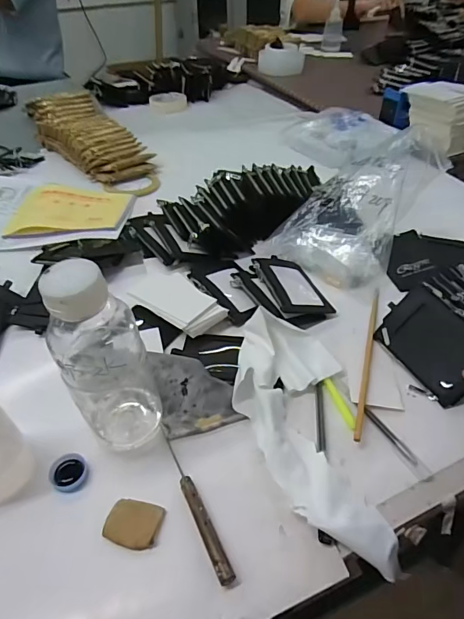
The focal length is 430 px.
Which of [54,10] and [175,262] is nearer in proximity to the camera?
[175,262]

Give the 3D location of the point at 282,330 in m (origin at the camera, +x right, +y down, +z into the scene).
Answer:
(0.056, 0.023, 0.469)

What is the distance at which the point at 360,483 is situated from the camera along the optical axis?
363 mm

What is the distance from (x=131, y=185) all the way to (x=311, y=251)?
15.07 inches

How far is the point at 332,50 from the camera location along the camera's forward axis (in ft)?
5.124

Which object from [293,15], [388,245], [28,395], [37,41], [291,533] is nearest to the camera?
[291,533]

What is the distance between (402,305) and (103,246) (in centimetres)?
40.1

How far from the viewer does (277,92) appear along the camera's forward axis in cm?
127.2

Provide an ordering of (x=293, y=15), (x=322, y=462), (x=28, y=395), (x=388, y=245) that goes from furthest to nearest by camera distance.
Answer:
(x=293, y=15) > (x=388, y=245) > (x=28, y=395) > (x=322, y=462)

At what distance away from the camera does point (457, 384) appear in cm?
41.1

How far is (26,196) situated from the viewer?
73.5 cm

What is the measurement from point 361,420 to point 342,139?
59.6 cm

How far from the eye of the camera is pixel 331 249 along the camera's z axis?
1.887 feet

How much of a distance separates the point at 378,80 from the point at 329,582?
3.940ft

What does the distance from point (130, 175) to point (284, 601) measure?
70.0 centimetres

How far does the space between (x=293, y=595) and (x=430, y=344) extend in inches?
10.75

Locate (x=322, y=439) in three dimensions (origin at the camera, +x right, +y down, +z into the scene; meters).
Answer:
(0.083, 0.119, 0.390)

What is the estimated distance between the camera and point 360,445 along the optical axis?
0.387 metres

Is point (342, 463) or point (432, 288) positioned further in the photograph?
point (432, 288)

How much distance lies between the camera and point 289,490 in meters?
0.352

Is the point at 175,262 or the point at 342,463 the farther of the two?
the point at 175,262

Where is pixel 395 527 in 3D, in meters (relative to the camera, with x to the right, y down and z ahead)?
(0.130, 0.173, 0.339)

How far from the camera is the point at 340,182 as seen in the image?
0.572 m
